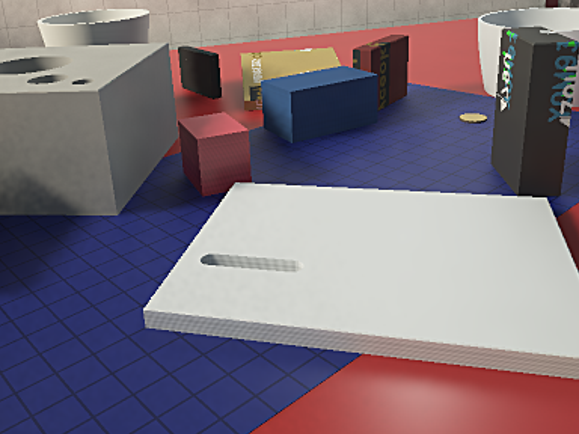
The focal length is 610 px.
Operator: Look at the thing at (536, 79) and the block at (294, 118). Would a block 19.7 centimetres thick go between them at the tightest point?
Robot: no
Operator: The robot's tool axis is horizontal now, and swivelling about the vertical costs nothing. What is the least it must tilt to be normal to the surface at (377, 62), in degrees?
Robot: 0 degrees
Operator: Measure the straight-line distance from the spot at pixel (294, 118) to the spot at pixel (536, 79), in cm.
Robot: 15.9 centimetres
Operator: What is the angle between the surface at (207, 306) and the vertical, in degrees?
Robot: 90 degrees
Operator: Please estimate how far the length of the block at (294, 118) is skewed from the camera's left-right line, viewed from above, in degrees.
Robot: 31 degrees
